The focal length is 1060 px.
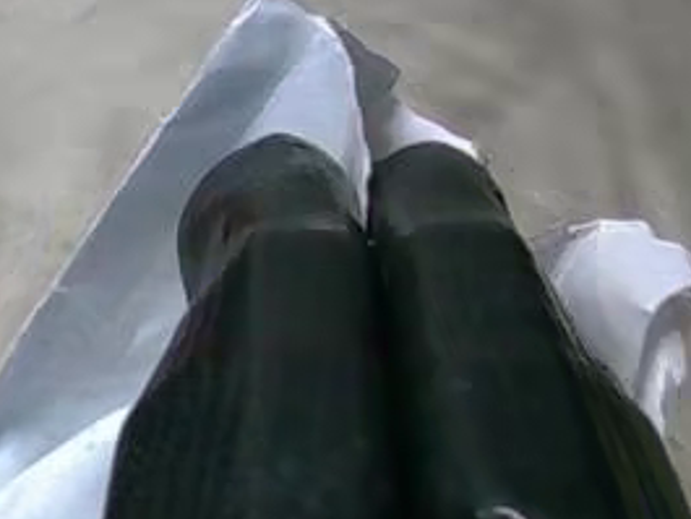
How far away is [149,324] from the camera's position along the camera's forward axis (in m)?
0.106

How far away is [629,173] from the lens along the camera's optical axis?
64.5cm

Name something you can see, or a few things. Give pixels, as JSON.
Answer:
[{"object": "wrapper", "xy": [116, 410]}]

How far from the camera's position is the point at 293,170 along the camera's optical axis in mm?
92

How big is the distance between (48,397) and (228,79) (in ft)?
0.129

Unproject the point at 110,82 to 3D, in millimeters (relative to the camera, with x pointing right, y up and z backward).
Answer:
(-160, 121, -710)

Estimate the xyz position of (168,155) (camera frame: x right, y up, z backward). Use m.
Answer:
(-0.019, 0.011, -0.114)

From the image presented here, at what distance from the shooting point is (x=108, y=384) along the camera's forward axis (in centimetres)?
10.5

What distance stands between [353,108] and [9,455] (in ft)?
0.156

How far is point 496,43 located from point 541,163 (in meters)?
0.128

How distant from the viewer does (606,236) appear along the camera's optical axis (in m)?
0.112

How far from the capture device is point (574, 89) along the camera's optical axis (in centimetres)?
70.4

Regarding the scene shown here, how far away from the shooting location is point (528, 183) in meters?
0.639

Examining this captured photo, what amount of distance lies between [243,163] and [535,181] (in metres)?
0.560

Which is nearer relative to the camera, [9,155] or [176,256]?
[176,256]

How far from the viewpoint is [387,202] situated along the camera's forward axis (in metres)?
0.095
